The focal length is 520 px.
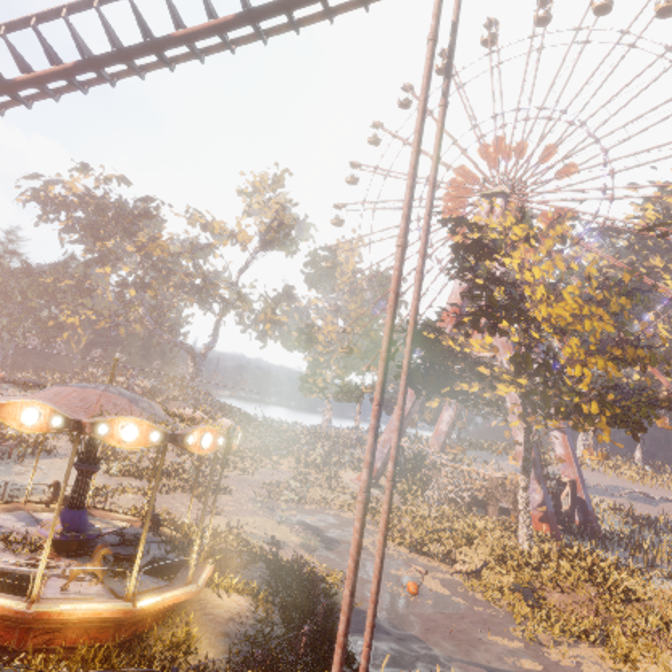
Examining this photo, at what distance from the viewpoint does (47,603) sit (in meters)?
10.7

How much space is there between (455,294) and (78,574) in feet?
127

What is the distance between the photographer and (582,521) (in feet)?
140

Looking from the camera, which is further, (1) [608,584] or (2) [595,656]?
(1) [608,584]

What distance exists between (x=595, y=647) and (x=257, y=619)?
1421 centimetres

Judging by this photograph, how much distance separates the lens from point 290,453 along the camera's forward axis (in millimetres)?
48472

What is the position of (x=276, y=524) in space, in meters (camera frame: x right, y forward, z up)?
(-3.15, 27.50, -9.32)

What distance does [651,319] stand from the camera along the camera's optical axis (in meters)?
62.4

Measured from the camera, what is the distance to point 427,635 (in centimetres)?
1862

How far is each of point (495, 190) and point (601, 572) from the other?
1235 inches

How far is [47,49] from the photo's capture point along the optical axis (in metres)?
12.0

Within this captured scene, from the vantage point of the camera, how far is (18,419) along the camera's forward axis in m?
10.7

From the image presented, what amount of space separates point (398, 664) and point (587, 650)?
8581mm

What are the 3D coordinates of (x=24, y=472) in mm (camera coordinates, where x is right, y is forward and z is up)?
(-15974, 26486, -6810)

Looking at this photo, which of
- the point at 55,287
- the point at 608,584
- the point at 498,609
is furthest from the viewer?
the point at 55,287

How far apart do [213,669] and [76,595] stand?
3.33 meters

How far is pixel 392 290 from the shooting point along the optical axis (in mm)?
8409

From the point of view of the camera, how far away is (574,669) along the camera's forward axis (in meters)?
18.6

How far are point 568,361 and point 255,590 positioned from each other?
16784 millimetres

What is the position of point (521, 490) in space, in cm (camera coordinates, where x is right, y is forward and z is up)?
(966, 2922, -787)

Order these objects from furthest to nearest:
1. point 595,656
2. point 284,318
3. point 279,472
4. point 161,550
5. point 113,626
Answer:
point 284,318 → point 279,472 → point 595,656 → point 161,550 → point 113,626

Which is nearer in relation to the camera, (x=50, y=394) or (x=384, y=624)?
(x=50, y=394)

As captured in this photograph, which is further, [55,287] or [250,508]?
[55,287]
